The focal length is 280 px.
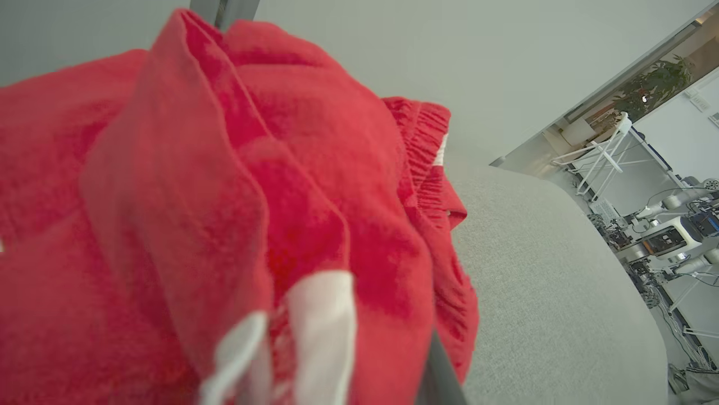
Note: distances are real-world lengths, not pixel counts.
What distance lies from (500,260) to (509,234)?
6.3 cm

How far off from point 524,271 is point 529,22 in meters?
0.52

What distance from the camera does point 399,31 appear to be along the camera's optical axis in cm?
47.1

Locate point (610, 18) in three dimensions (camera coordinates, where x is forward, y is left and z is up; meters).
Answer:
(0.586, -0.569, 0.416)

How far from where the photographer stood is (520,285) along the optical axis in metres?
0.28

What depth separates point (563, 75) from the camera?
713 millimetres

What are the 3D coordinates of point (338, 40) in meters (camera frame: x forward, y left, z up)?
(0.452, 0.034, 0.268)

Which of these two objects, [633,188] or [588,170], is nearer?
[633,188]

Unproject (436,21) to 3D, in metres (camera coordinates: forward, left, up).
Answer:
(0.475, -0.136, 0.318)

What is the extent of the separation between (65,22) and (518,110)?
3.130ft

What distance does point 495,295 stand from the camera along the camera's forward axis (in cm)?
24.3

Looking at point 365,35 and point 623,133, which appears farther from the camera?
point 623,133

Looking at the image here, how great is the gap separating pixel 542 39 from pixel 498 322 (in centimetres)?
64.6

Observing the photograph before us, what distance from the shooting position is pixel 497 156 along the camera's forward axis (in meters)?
0.99

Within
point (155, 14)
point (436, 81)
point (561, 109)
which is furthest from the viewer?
point (561, 109)

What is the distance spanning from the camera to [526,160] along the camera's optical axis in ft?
8.69

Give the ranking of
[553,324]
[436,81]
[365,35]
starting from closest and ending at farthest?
1. [553,324]
2. [365,35]
3. [436,81]

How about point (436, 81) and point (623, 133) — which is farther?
point (623, 133)

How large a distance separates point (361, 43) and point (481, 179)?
0.31 m

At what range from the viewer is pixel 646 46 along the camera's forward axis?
0.71 m

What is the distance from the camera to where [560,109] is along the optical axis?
85.3cm

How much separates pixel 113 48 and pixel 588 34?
919 millimetres

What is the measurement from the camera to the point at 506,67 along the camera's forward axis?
0.63 m
